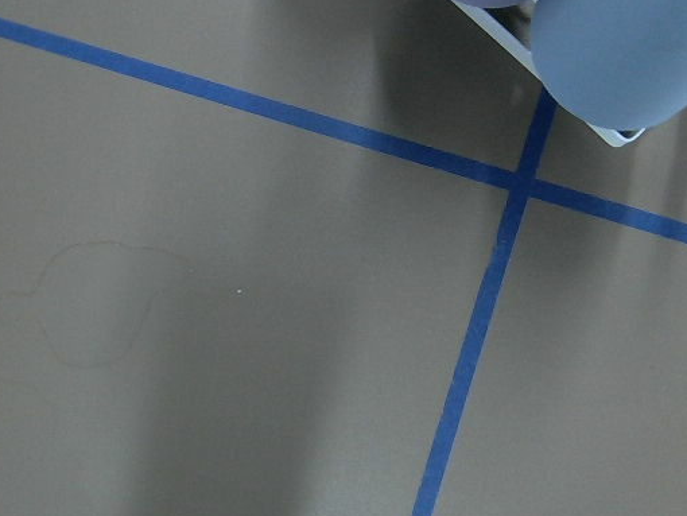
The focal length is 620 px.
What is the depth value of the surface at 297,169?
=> about 33.5 centimetres
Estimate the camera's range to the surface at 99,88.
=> about 33.8 centimetres
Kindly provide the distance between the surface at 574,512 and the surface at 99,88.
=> about 34.1 centimetres
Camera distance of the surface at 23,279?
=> about 33.8 centimetres
